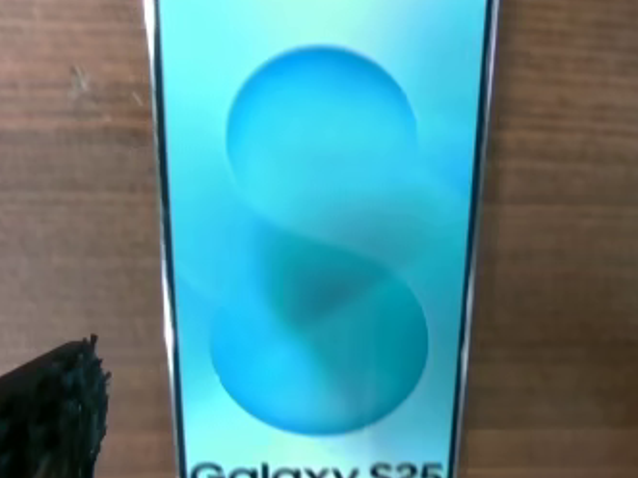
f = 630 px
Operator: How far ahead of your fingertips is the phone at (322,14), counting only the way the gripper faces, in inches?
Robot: 2 inches.
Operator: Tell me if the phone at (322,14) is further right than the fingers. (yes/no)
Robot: No
